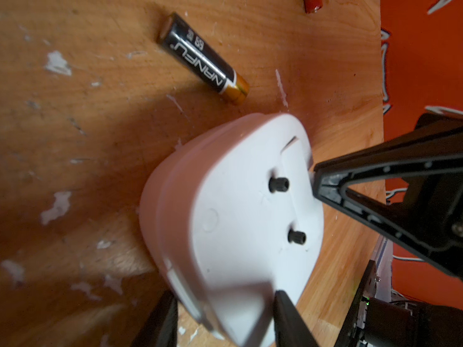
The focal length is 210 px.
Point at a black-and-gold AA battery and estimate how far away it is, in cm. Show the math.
Pixel: (180, 39)
Endpoints: (193, 72), (213, 50)
Size in pixels = sqrt((213 - 193)**2 + (72 - 50)**2) = 30 px
Real size ~ 1.3 cm
Distance = focal length * real size / size in pixels = 210 * 1.3 / 30 = 9.1 cm
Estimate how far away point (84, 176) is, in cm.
7.6
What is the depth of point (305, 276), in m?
0.12
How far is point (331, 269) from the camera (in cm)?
24.8
